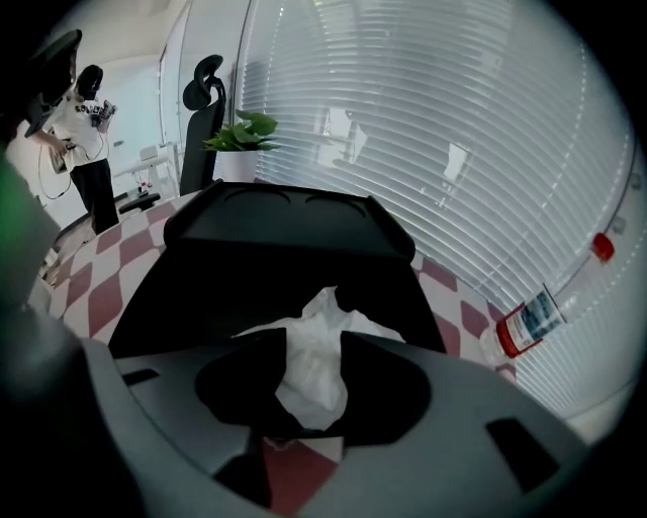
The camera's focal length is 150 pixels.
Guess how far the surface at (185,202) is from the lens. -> About 11.3 in.
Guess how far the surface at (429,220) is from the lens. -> About 10.8 in.
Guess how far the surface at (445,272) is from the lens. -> About 9.8 in.
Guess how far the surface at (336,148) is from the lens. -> About 12.8 in.
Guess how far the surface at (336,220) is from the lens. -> About 7.0 in.
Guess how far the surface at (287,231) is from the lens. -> About 5.8 in.
